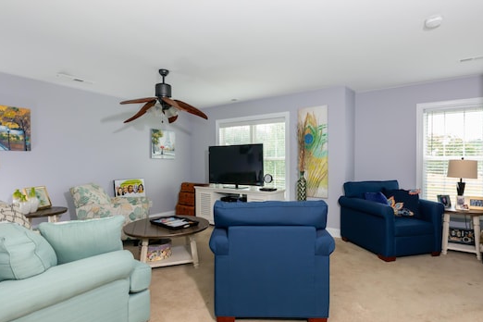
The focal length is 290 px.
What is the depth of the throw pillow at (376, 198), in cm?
386.7
